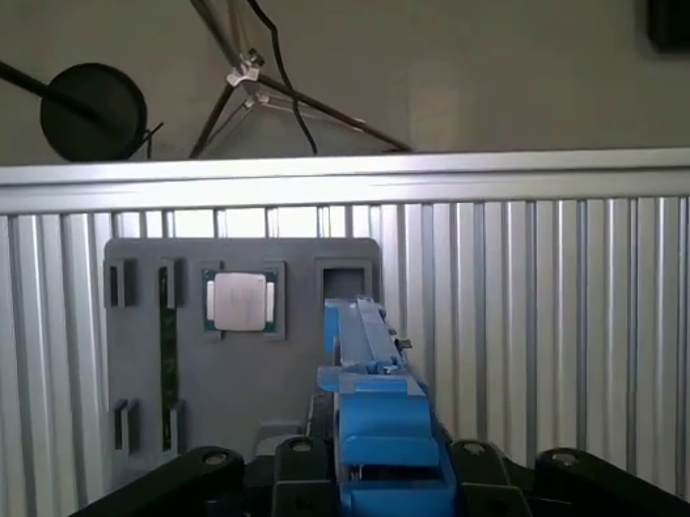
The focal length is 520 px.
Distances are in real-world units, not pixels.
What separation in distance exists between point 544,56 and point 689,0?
32.8 centimetres

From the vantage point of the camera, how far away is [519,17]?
1.222 metres

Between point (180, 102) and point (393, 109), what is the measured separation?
49.1cm

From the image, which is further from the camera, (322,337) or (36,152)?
(36,152)

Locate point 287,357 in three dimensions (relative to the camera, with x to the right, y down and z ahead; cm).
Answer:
(-4.3, 7.4, 38.6)

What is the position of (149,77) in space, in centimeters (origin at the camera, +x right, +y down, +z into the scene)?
(-44.8, -41.5, 116.3)

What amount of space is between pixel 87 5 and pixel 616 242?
1.236 meters

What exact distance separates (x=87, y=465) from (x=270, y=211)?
24.0 cm

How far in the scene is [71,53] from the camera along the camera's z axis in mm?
1153

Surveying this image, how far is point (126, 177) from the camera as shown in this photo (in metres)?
0.390

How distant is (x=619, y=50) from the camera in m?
1.234

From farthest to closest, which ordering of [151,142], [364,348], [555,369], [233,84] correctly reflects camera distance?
[151,142] > [233,84] > [555,369] > [364,348]

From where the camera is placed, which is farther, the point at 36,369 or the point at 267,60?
the point at 267,60

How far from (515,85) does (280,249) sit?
1025mm

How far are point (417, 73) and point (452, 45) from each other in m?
0.109

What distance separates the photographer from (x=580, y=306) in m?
0.414

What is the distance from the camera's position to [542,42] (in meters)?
1.225

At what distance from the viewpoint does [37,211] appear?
38.6 cm

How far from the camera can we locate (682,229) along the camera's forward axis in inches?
16.44

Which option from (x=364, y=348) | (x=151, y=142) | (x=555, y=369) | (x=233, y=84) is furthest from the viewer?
(x=151, y=142)

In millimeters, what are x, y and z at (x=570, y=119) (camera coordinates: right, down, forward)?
(528, -326, 1231)

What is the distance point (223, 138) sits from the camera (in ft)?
3.734
